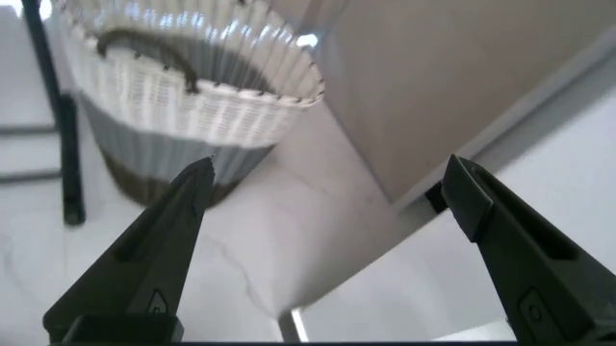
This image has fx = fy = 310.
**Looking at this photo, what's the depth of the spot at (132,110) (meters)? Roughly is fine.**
0.52 meters

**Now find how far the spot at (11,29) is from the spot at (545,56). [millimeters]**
1541 millimeters

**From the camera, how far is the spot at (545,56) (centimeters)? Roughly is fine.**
80 centimeters

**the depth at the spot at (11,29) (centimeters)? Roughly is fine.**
93 centimeters

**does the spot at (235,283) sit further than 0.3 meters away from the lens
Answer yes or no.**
yes

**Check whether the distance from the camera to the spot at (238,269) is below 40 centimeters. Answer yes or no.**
no

